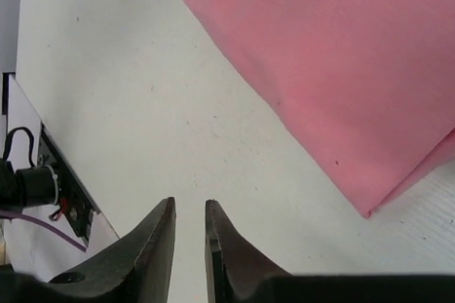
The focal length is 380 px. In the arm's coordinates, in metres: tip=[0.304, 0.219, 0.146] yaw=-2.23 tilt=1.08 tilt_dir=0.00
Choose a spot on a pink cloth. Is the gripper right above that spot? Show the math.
Pink cloth: pixel (373, 32)
Spot straight below the gripper: (348, 178)
Gap right in the picture ~ 0.010 m
Gap up in the picture ~ 0.084 m
Picture right, in the arm's axes = (cos(yaw), sin(yaw)) = (cos(-2.23), sin(-2.23)) = (-0.612, -0.790)
Picture up, in the arm's axes = (-sin(yaw), cos(yaw)) = (0.790, -0.612)
Move = gap right * picture right + gap up * picture up = 0.010 * (-0.612, -0.790) + 0.084 * (0.790, -0.612) = (0.060, -0.059) m
Target = tip + move = (0.304, 0.219) + (0.060, -0.059) = (0.364, 0.160) m
Length of the move = sqrt(0.060**2 + (-0.059)**2) = 0.084 m
Lined up (within 0.02 m)? 0.084 >= 0.02, so no
